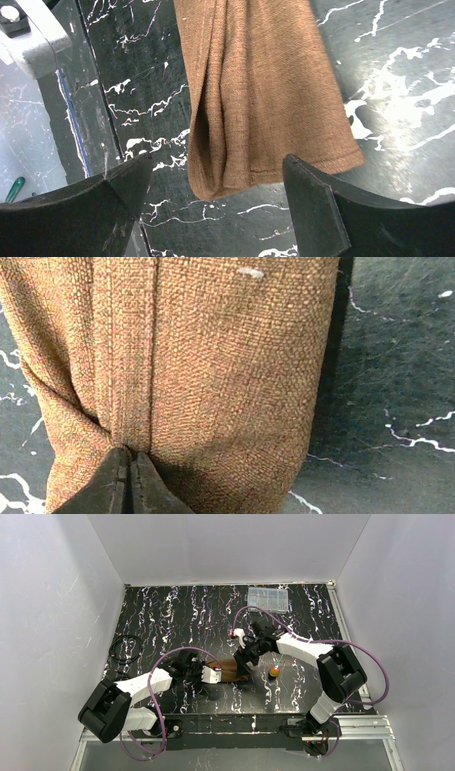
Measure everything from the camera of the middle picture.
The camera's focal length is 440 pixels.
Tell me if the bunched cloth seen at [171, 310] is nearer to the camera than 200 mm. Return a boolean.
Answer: true
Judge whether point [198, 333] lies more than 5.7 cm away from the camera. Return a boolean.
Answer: true
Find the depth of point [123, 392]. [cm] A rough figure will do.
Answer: 12 cm
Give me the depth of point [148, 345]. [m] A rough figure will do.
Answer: 0.12 m
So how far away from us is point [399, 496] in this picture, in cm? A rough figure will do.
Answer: 13 cm
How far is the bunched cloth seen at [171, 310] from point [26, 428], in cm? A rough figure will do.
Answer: 10 cm
